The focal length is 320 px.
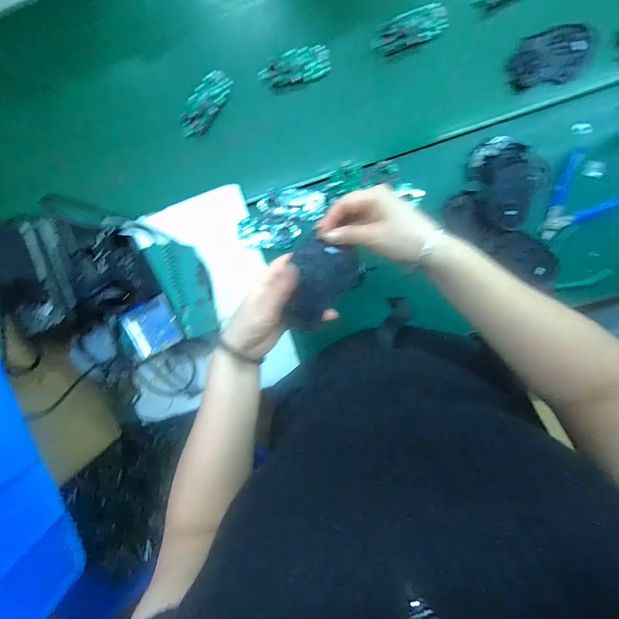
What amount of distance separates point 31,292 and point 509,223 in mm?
692

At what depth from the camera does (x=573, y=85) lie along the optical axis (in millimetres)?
456

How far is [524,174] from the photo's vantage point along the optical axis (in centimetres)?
46.5

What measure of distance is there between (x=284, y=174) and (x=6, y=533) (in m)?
0.538

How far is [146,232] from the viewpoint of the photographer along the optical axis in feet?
1.506

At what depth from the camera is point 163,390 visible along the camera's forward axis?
0.570m

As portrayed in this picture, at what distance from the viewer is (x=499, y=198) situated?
46.9 cm

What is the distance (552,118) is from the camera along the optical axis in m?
0.464

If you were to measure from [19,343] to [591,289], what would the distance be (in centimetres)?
85.9

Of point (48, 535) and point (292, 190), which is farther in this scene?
point (292, 190)

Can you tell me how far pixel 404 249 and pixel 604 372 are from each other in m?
0.197

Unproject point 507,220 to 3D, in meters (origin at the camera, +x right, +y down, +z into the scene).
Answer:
(0.294, -0.132, 0.472)

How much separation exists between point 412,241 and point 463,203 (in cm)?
23.6

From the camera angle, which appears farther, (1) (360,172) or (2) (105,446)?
(2) (105,446)

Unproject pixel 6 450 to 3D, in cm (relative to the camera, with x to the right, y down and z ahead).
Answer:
(-31.5, 14.7, 33.1)

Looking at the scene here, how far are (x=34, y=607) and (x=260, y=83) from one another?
2.304 ft

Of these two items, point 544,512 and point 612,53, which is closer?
point 544,512

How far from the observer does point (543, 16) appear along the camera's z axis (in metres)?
0.453

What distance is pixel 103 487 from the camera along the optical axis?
1.851ft

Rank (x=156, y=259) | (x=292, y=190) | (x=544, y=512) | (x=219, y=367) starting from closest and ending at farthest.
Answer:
(x=544, y=512), (x=219, y=367), (x=156, y=259), (x=292, y=190)

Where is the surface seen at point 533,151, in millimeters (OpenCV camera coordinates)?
(323, -227, 458)

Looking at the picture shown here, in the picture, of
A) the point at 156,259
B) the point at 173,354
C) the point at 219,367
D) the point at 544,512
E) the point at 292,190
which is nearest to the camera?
the point at 544,512

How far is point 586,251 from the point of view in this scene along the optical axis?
486 millimetres
